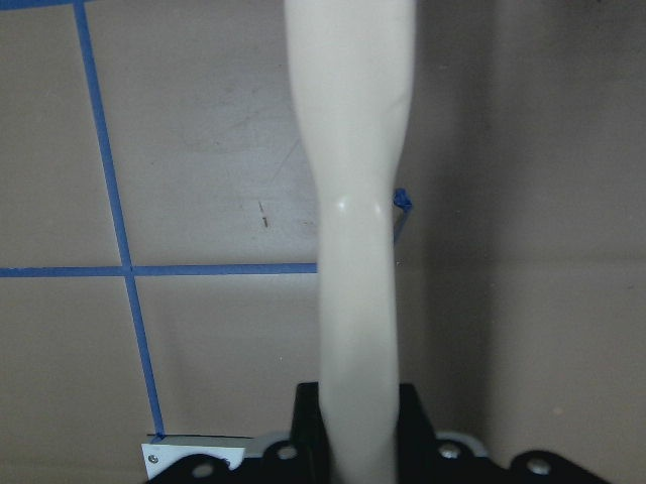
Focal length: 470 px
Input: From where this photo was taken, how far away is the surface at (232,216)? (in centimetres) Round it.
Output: approximately 42 centimetres
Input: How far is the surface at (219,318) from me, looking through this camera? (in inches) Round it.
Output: approximately 18 inches
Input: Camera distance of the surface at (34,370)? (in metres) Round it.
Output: approximately 0.50 metres
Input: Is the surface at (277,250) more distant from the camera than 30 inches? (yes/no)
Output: no
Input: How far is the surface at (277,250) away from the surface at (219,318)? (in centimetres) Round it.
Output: approximately 9 centimetres
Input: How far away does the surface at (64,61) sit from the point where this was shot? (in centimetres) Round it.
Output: approximately 39 centimetres
